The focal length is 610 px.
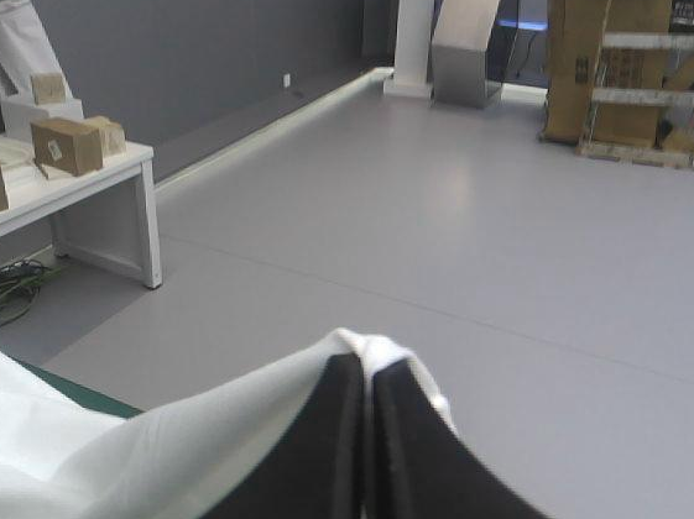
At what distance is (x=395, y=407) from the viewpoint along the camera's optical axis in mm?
96

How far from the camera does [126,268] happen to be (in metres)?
2.718

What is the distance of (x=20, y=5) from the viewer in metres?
2.498

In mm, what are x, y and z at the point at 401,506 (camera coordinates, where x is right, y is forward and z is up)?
(6, 71, -28)

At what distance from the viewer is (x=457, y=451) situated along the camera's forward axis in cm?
8.4

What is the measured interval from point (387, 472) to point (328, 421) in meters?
0.014

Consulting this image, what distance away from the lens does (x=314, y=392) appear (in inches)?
4.03

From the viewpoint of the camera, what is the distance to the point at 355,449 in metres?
0.090

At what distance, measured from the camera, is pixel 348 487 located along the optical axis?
78 millimetres

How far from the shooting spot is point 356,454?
0.093 m

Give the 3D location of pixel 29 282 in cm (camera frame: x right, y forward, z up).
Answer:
(-135.8, 266.3, -9.6)

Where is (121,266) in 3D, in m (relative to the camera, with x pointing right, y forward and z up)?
(-0.993, 2.729, -0.029)

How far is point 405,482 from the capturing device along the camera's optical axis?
7.6cm
